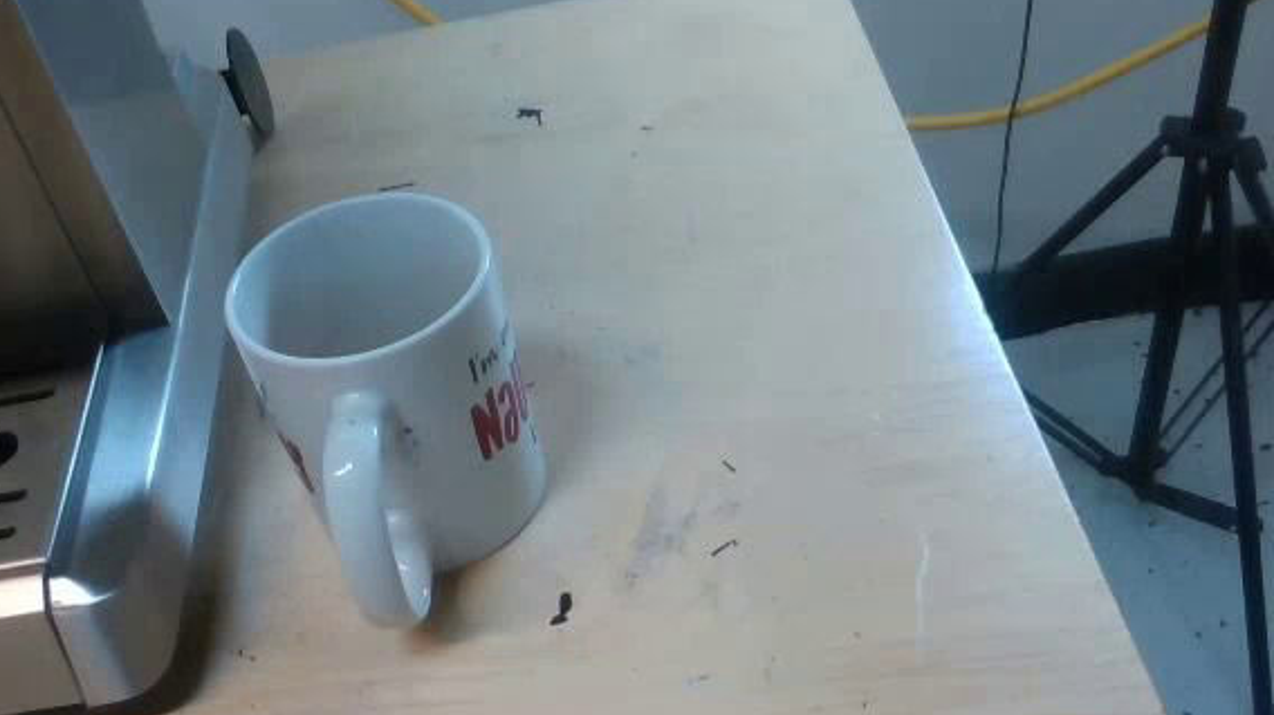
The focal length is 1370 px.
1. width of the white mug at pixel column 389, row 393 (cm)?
7.6 centimeters.
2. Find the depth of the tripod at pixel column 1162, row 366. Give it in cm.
128.3 centimeters.
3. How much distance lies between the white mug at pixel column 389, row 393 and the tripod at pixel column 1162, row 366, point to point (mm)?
1080 millimeters.
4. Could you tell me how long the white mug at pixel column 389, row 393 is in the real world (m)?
0.122 meters.
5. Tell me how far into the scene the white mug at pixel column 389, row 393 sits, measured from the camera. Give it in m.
0.392 meters.
